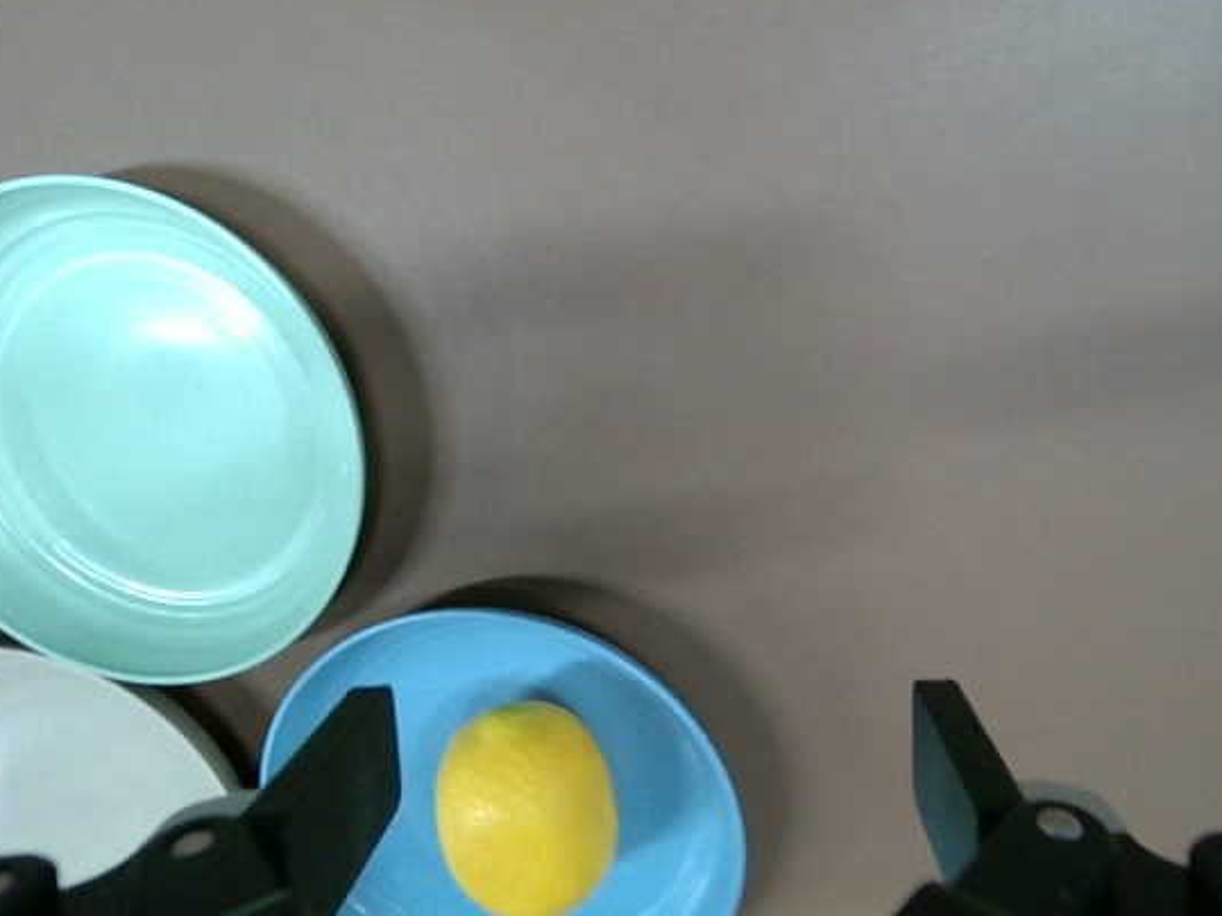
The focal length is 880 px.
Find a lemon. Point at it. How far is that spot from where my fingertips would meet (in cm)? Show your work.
Where the fingertips would meet: pixel (657, 694), depth: about 16.4 cm
Lemon: pixel (524, 810), depth: about 30.5 cm
Ahead = object depth - fingertip depth = 30.5 - 16.4 = 14.1 cm
Right of the fingertips: about -5.6 cm
Down from the fingertips: about 9.3 cm
Straight-line distance = sqrt(ahead^2 + right^2 + down^2) = sqrt(14.1^2 + (-5.6)^2 + 9.3^2) = 17.8 cm
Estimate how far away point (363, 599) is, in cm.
35.2
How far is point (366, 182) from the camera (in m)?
0.311
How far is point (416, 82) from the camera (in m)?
0.301
